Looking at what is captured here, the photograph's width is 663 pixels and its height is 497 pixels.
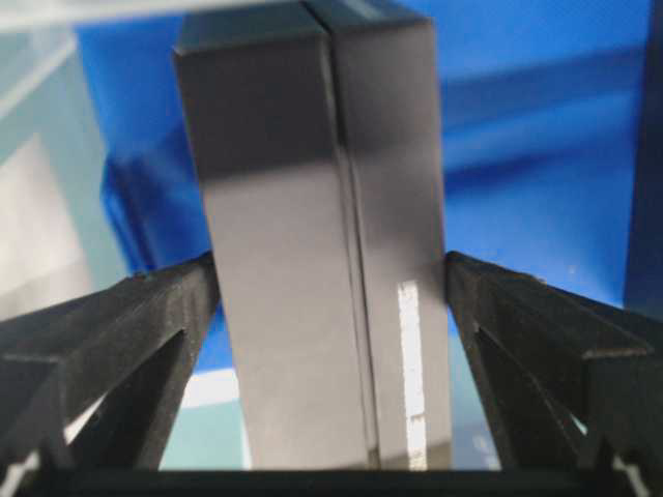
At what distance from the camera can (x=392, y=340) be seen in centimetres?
16.1

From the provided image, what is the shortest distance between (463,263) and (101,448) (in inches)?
3.38

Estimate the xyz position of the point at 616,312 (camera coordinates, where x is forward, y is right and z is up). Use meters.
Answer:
(0.114, 0.048, -0.013)

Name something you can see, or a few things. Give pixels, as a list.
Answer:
- box [311,258]

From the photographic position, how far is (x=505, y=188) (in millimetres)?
251

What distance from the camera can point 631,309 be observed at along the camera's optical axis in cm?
27.4

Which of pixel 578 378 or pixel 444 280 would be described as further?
pixel 444 280

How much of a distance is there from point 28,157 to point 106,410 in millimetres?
67

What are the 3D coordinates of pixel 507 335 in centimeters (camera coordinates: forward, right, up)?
(12.3, 3.2, -1.9)

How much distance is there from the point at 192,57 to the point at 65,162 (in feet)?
0.242

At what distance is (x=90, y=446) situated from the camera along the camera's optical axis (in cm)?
12.6

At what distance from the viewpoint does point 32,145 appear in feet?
0.539

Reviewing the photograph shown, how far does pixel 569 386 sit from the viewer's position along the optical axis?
0.097 metres

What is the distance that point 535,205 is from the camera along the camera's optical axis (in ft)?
0.834

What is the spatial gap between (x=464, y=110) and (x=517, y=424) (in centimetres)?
13.4

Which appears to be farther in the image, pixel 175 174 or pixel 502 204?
pixel 502 204

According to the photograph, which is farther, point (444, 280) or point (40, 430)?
point (444, 280)

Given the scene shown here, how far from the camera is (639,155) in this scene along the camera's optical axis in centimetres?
24.8
